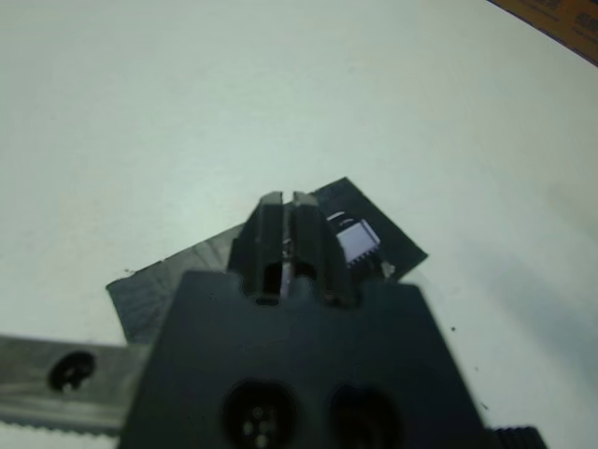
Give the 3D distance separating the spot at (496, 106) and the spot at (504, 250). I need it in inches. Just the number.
5.6

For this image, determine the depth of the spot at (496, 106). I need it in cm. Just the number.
21.7

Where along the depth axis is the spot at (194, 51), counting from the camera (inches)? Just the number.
7.3

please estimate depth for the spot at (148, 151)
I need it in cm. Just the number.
14.0

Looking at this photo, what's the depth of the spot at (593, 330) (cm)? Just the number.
12.6

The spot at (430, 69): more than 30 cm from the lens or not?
no

